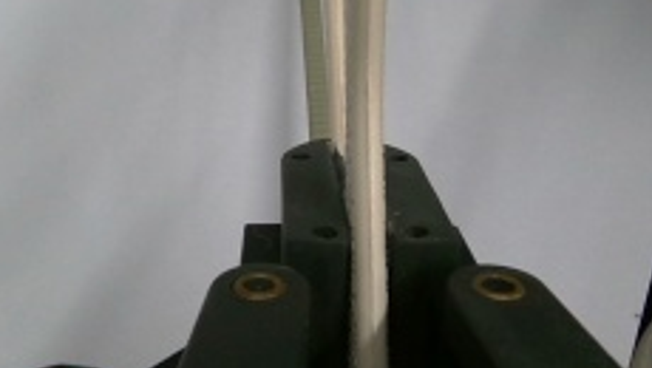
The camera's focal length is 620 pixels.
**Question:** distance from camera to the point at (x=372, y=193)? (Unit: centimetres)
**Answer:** 9 cm

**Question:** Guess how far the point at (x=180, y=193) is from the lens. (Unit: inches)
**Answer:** 7 in

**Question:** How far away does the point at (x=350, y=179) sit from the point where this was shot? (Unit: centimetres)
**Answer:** 9 cm

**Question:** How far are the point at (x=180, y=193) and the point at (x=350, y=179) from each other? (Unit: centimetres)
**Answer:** 9 cm

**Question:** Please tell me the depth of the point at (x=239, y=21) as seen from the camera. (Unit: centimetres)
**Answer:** 20 cm

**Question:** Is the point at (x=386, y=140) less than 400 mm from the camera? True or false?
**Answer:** true

